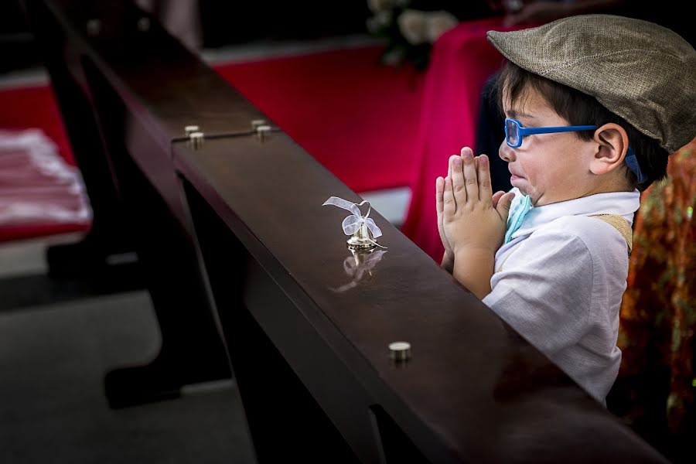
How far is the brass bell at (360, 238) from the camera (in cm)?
247.7
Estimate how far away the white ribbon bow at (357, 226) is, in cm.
249.7
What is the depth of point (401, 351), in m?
2.23
